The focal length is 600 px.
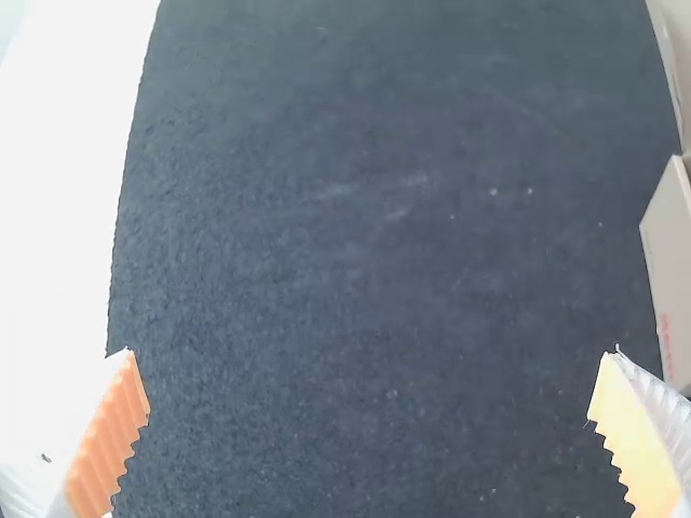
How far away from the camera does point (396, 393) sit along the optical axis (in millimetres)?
355

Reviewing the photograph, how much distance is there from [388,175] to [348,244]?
0.062 m

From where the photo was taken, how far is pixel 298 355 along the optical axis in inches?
14.65

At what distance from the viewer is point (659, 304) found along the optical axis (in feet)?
1.148

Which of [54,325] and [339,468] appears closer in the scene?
[339,468]

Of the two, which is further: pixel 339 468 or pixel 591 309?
pixel 591 309

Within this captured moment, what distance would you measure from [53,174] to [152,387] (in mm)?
261

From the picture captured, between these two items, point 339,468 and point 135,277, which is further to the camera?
point 135,277

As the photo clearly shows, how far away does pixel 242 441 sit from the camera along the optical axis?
1.149 ft

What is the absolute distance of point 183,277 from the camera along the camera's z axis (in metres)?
0.406

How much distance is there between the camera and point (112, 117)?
50.2 cm

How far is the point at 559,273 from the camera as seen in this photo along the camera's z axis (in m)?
0.377

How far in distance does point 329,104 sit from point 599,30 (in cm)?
26.2

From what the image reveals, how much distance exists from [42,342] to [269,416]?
216 mm

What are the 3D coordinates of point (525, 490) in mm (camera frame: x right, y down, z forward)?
(90, 130, 320)

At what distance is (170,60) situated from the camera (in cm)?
51.7

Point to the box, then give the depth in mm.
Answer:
(672, 239), 321 mm

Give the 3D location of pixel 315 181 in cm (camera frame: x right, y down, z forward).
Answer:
(-4.1, -6.4, 42.9)
